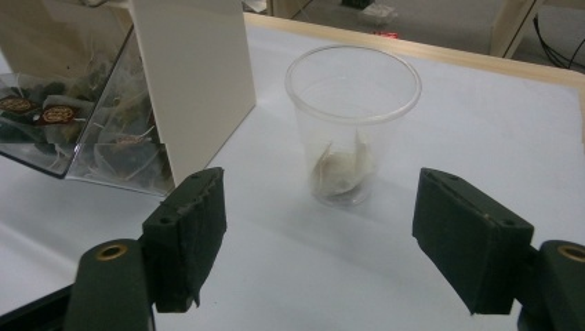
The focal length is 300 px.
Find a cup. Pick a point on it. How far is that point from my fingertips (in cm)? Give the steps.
Where the fingertips would meet: at (315, 182), depth ≈ 11.2 cm
Cup: at (352, 86), depth ≈ 19.1 cm
Ahead = object depth − fingertip depth = 19.1 − 11.2 = 7.9 cm
Right of the fingertips ≈ 3.0 cm
Down from the fingertips ≈ -5.7 cm
Total distance = √(ahead² + right² + down²) = √(7.9² + 3.0² + (-5.7)²) = 10.2 cm
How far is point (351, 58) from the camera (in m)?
0.183
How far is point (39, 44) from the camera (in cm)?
22.1
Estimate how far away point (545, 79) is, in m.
0.341
